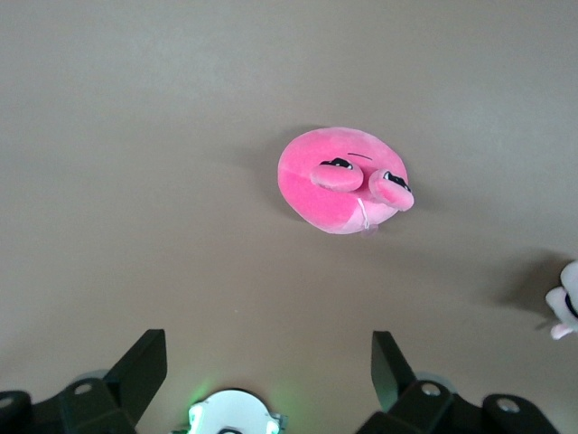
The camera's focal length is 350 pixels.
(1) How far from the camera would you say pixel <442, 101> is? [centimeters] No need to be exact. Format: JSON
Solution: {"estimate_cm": 53}
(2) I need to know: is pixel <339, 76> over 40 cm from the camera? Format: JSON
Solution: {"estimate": true}
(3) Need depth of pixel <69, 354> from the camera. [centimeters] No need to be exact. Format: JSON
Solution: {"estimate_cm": 69}
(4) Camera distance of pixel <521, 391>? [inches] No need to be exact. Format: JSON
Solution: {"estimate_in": 26}
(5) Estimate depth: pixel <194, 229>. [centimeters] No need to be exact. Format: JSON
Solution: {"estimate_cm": 60}
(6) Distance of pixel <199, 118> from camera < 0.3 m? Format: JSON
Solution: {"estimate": false}
